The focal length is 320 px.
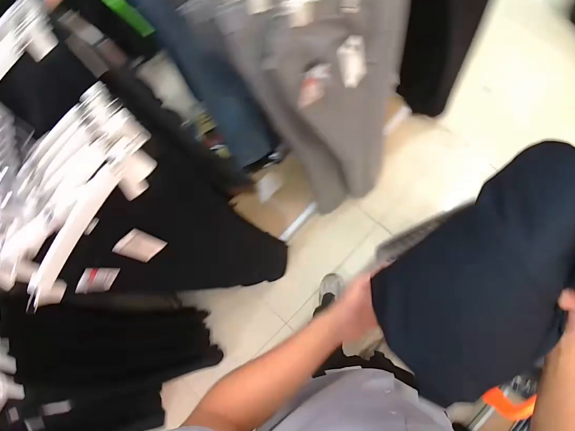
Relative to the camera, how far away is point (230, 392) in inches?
13.84

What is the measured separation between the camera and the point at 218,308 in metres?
1.43

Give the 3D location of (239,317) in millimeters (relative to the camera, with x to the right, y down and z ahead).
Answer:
(-219, 453, 1375)

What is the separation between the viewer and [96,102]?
1.287 feet

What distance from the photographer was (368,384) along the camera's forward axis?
42.1cm

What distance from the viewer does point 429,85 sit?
3.901ft

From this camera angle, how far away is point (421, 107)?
1.35 metres

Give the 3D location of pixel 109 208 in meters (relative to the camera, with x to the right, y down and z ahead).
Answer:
(-0.790, -0.027, 1.269)

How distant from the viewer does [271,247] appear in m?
1.35

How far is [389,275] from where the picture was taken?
32.2cm

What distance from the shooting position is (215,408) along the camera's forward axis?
1.128 feet
